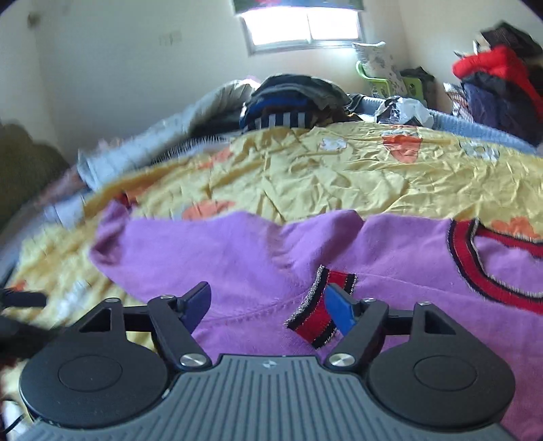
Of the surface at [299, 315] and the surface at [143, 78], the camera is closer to the surface at [299, 315].
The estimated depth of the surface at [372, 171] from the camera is 36.5 cm.
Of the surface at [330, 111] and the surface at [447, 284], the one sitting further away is the surface at [330, 111].
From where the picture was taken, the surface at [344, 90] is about 197.6 cm away.
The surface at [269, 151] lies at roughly 48.9 cm from the camera.
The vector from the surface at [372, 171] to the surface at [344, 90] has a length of 204.5 cm.
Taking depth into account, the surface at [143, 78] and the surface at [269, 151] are 176.3 cm apart.
